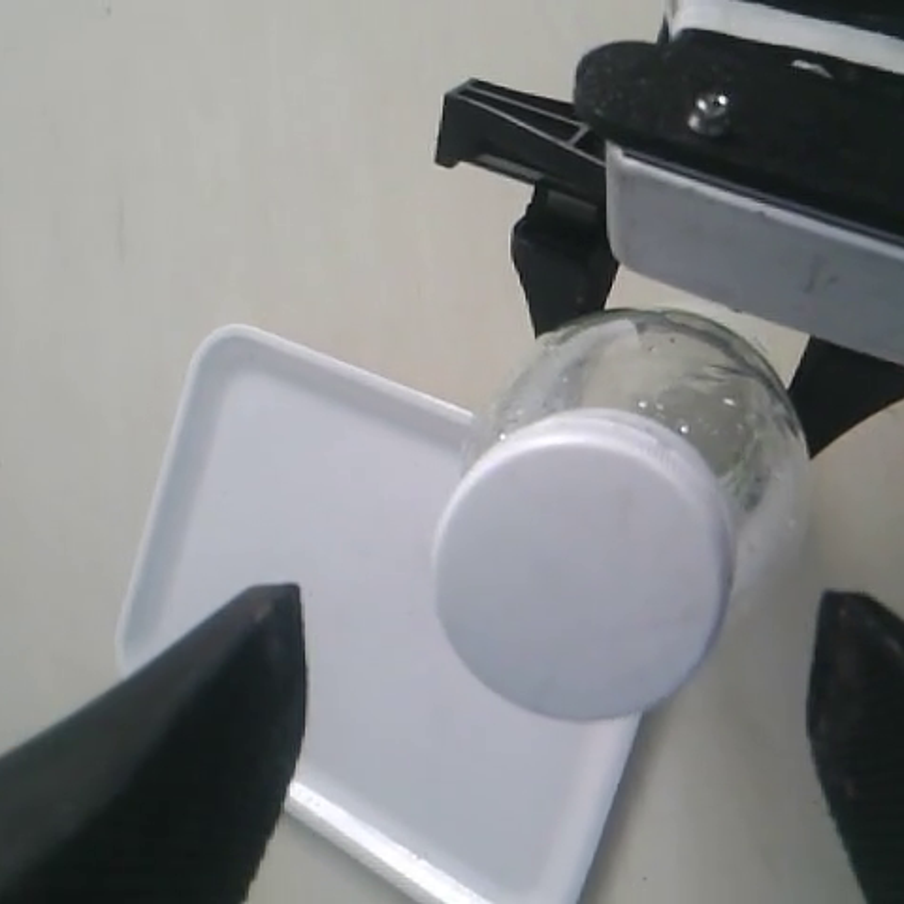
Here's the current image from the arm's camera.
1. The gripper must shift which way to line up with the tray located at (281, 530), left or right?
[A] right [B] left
[B]
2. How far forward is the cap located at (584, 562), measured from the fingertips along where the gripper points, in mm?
5 millimeters
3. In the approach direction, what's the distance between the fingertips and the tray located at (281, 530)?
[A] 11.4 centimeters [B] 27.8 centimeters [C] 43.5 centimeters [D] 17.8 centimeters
[B]
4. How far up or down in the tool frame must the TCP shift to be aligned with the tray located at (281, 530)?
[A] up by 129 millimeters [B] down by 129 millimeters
[B]
